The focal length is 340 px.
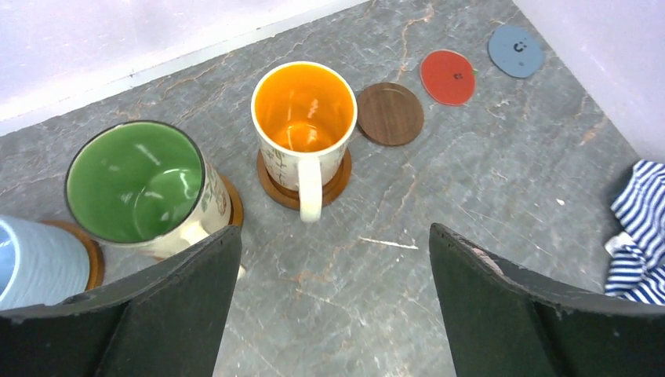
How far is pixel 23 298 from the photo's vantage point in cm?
26.1

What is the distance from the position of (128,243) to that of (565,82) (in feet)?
1.867

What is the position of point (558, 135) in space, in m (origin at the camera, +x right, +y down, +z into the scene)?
(0.299, -0.073, 0.454)

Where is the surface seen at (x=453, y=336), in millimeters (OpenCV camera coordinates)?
(41, 51, 118)

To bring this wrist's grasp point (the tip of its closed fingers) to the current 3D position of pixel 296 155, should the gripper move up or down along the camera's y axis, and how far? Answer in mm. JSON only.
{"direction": "up", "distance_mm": 46}

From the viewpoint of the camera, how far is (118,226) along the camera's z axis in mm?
287

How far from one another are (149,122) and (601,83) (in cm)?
58.8

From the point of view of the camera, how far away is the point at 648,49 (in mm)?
431

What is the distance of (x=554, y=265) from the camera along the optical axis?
0.400m

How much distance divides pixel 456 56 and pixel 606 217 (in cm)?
28.7

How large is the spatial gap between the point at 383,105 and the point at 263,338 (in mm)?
304

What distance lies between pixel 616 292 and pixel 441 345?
222 mm

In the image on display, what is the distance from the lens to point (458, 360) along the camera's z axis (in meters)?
0.114

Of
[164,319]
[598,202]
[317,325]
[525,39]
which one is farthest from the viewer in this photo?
[525,39]

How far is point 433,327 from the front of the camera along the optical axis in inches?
14.35

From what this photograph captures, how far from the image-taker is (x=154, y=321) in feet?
0.254

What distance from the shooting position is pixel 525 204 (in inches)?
16.49

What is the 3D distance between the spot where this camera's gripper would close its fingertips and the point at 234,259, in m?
0.043

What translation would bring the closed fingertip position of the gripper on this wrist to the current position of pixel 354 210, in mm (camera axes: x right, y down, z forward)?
(22, 5, 244)

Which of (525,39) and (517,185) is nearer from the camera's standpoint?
(517,185)

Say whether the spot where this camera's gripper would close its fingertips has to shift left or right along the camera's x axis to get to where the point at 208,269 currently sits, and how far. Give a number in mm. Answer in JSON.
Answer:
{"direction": "left", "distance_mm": 40}

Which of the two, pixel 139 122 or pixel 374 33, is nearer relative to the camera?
pixel 139 122

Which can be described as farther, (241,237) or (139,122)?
(241,237)

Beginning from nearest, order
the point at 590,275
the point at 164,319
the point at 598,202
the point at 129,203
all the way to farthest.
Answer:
the point at 164,319, the point at 129,203, the point at 590,275, the point at 598,202

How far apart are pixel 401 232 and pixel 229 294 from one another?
285 millimetres

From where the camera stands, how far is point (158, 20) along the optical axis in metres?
0.382

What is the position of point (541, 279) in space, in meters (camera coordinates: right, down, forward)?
(0.052, 0.023, 0.087)
